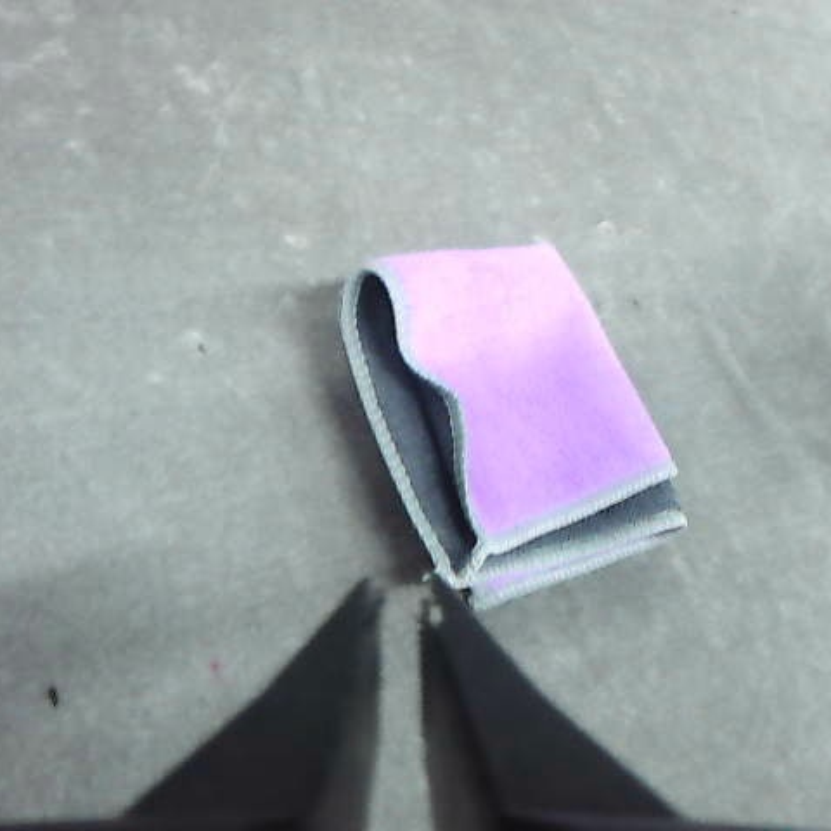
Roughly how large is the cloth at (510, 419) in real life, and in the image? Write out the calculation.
Physical size ≈ 13.2 cm
Edges: (438, 252), (577, 572)
Size in the image = √((577 - 438)² + (572 - 252)²) = 349 px
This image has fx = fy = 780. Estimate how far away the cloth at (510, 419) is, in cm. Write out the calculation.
Distance from the camera = focal length · physical size / size in the image = 780 · 13.2 / 349 = 29.5 cm
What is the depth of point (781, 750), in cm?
29.6
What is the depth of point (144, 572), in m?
0.241
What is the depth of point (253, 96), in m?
0.359
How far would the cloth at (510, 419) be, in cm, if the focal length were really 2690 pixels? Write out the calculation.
Distance from the camera = focal length · physical size / size in the image = 2690 · 13.2 / 349 = 101.7 cm
